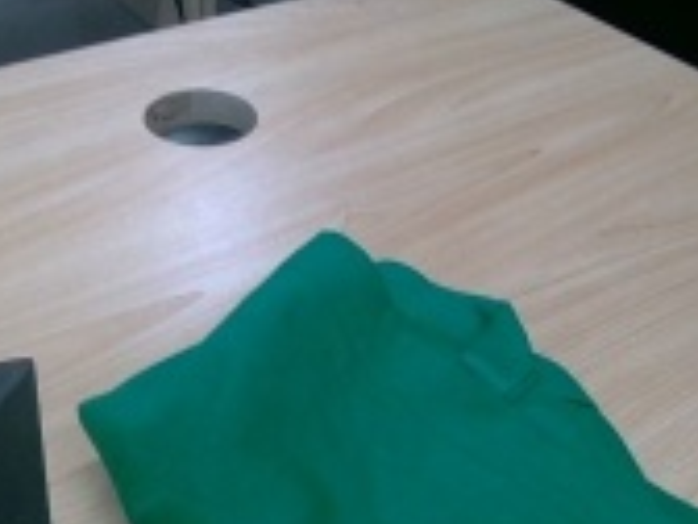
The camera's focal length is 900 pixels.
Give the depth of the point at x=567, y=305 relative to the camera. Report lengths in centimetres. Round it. Around 32 cm.
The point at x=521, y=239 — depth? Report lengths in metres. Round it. Around 0.35 m.
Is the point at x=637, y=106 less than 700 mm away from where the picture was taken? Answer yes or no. Yes.
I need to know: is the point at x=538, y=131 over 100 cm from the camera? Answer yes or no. No.
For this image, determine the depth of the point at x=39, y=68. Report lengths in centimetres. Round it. Around 42 cm.
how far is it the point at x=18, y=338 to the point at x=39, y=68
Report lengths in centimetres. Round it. Around 19 cm.
